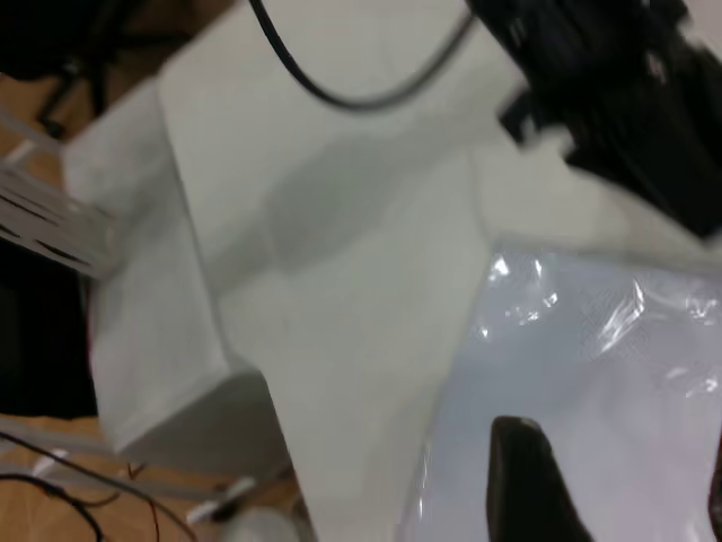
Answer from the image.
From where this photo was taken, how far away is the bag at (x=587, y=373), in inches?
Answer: 17.3 inches
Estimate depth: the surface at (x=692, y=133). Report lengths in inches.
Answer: 11.5 inches
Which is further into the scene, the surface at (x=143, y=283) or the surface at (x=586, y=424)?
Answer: the surface at (x=143, y=283)
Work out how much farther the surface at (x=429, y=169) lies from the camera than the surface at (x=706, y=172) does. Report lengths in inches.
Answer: 10.3 inches
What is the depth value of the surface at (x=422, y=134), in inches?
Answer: 22.5 inches
